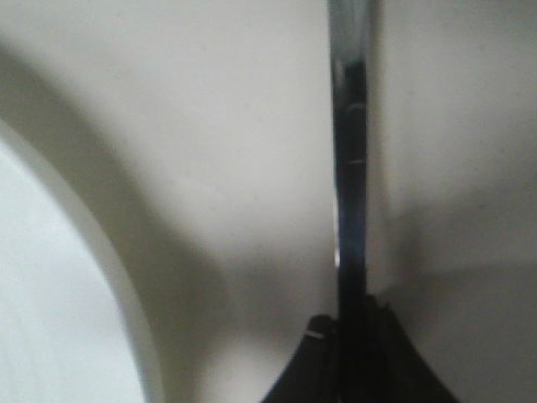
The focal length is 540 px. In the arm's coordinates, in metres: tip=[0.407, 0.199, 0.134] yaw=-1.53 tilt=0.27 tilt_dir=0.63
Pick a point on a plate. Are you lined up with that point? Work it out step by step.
Plate: pixel (79, 392)
Where the gripper would land: (363, 341)
Gap right in the picture ≈ -0.068 m
Gap up in the picture ≈ -0.012 m
Picture right, in the arm's axes = (cos(yaw), sin(yaw)) = (cos(-1.53), sin(-1.53)) = (0.041, -0.999)
Picture up, in the arm's axes = (-sin(yaw), cos(yaw)) = (0.999, 0.041)
Move = gap right * picture right + gap up * picture up = -0.068 * (0.041, -0.999) + (-0.012) * (0.999, 0.041) = (-0.015, 0.067) m
New position = tip + move = (0.407, 0.199) + (-0.015, 0.067) = (0.392, 0.266) m
Length of the move = sqrt((-0.015)^2 + 0.067^2) = 0.069 m
Lined up (within 0.02 m)? 0.069 >= 0.02, so no
